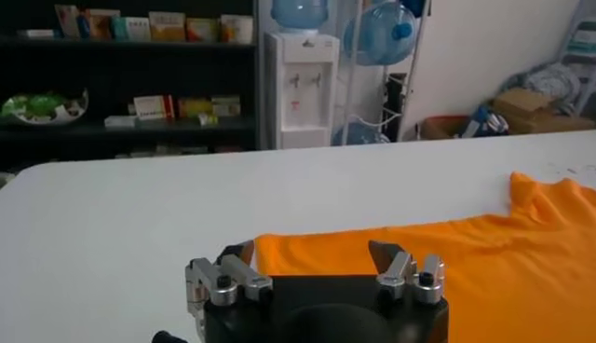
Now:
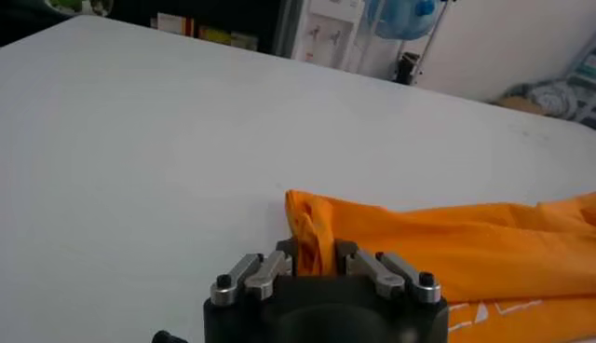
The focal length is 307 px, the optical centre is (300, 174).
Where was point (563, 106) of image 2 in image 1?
[566, 87]
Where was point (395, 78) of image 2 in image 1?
[386, 100]
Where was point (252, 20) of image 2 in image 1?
[230, 81]
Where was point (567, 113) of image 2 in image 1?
[572, 93]
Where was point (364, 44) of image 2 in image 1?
[348, 76]
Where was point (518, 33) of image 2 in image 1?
[498, 27]
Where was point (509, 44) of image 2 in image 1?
[492, 39]
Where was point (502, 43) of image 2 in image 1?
[484, 40]
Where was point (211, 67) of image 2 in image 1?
[185, 221]
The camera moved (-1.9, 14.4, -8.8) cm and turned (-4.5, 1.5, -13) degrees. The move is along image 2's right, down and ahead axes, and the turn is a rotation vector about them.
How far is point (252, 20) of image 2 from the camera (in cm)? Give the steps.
In image 1: (230, 81)
Lens distortion: small
Without the rotation = (230, 81) rotated by (4.5, -1.5, 13) degrees = (246, 39)
Shift in y = 39 - 20 = 19 px
Pixels from centre = 39 - 174 = -135 px
Depth = (focal length * move down - pixels from centre * move ahead) / shift = (307 * 14.4 - (-135) * (-8.8)) / 19 = (4420.8 - 1188) / 19 = 3232.8 / 19 = 170.1 cm
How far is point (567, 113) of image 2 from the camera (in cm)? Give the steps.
In image 1: (572, 93)
Lens distortion: small
Without the rotation = (572, 93) rotated by (4.5, -1.5, 13) degrees = (576, 132)
Shift in y = 132 - 113 = 19 px
Pixels from centre = 132 - 174 = -42 px
Depth = (focal length * move down - pixels from centre * move ahead) / shift = (307 * 14.4 - (-42) * (-8.8)) / 19 = (4420.8 - 369.6) / 19 = 4051.2 / 19 = 213.2 cm
